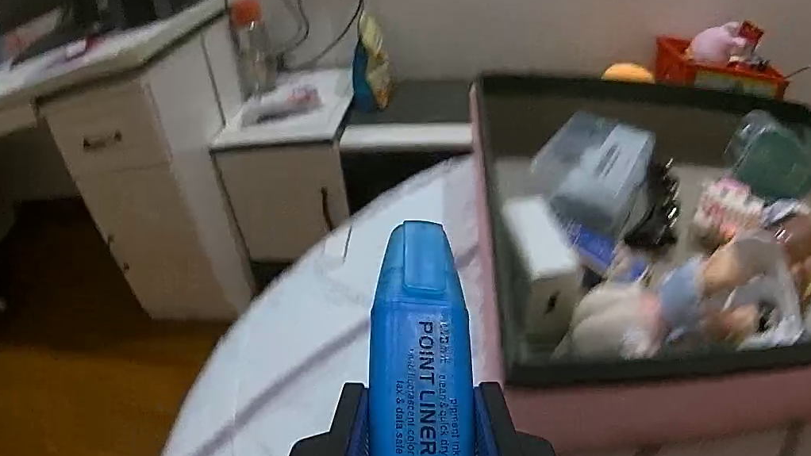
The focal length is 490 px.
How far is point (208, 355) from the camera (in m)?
1.122
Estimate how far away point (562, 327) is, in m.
0.211
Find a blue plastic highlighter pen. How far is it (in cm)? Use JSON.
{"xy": [421, 385], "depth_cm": 10.8}
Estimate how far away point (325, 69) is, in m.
1.236
